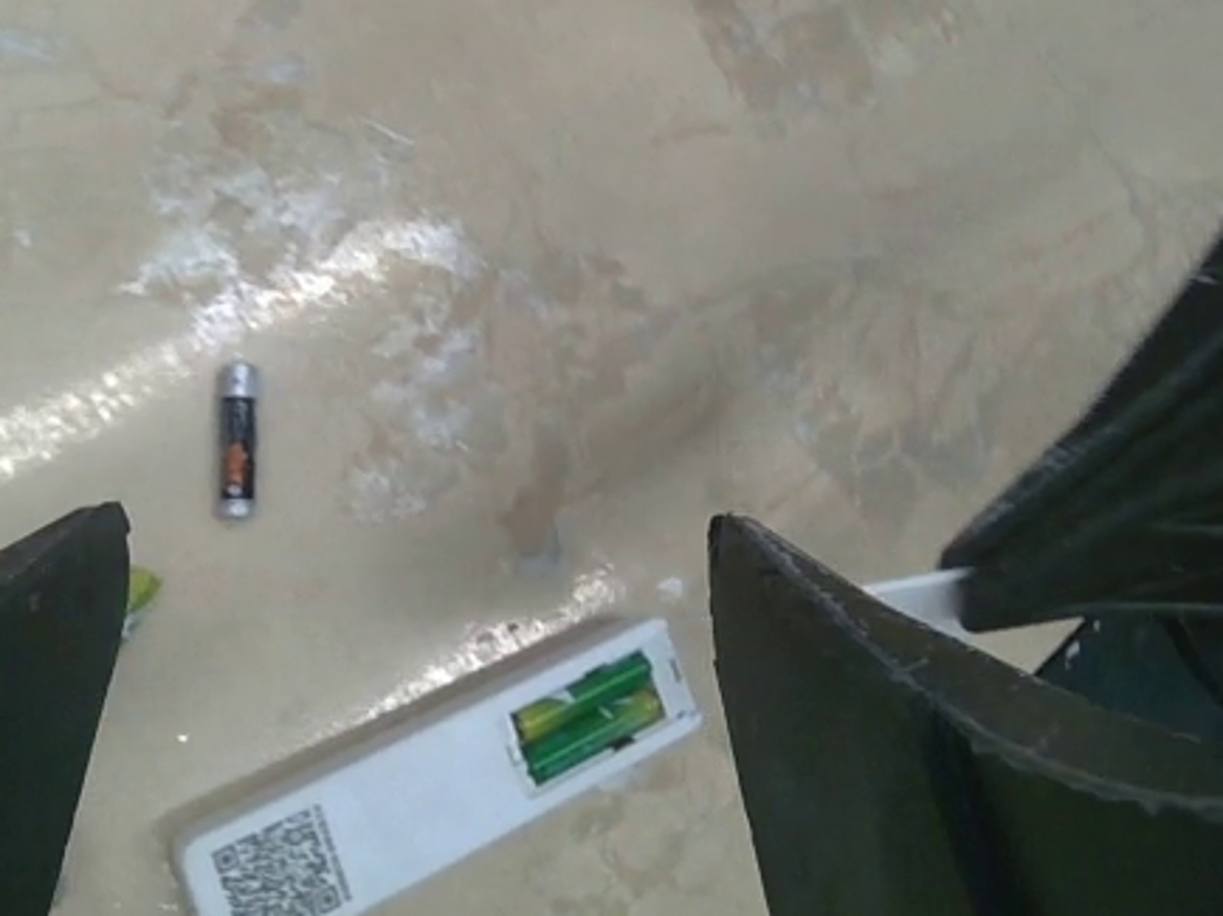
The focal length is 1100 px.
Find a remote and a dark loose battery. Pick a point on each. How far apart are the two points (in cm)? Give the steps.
Remote: at (432, 804), depth ~ 28.5 cm
Dark loose battery: at (235, 438), depth ~ 29.8 cm
Difference in the image plane ~ 10.9 cm
Depth difference = 29.8 - 28.5 = 1.3 cm
Total distance = sqrt(difference in the image plane**2 + depth difference**2) = sqrt(10.9**2 + 1.3**2) = 11.0 cm
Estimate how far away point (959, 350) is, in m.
0.418
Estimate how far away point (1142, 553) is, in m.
0.201
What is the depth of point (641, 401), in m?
0.360
